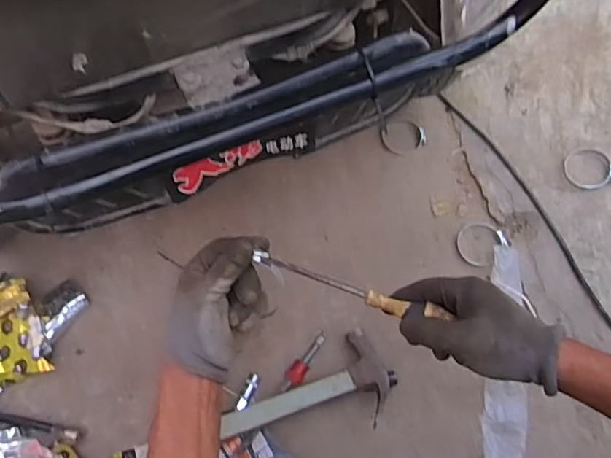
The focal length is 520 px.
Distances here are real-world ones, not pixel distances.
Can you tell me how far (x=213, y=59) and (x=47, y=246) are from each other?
0.432 m

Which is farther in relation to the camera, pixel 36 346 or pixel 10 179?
pixel 36 346

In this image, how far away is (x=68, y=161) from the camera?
465mm

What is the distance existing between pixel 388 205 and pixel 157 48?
0.456 metres

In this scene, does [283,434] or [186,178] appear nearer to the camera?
[186,178]

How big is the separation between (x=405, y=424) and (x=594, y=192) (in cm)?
44.5

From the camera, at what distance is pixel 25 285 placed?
2.309 ft

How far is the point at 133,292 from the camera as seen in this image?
746mm

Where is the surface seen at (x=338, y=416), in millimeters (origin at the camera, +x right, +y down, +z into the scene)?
(45, 255, 703)

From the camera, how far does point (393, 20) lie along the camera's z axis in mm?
745

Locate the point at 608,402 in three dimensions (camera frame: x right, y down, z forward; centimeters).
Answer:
(24.1, 13.8, 41.1)

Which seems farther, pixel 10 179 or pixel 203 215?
pixel 203 215

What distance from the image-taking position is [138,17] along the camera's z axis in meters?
0.456

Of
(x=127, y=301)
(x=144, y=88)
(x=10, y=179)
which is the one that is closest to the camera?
(x=10, y=179)

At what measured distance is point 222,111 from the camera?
488 millimetres

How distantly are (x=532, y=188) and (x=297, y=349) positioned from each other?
45.0 centimetres

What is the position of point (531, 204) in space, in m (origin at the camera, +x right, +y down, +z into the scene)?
(0.358, -0.039, 0.815)

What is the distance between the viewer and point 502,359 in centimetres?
42.0

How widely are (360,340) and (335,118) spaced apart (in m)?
0.317

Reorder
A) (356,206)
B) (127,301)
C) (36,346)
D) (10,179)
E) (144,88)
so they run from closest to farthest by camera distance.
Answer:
(10,179) < (144,88) < (36,346) < (127,301) < (356,206)

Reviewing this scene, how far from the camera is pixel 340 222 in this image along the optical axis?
31.93 inches

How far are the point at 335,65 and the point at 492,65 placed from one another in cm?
49.2

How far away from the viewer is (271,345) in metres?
0.736
